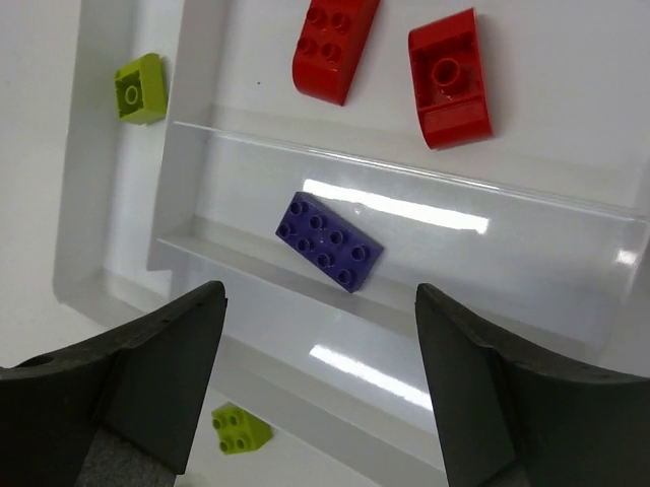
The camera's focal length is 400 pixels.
Q1. Which piece, left or right, would the purple brick at column 337, row 248 land in if the picture were sliced top to bottom at a point between the yellow-green lego at column 140, row 93 and the purple brick at column 337, row 248?
A1. right

Q2. Which of the yellow-green lego at column 140, row 93 or the purple brick at column 337, row 248 would a right-to-left scan of the image pass over first?
A2. the purple brick

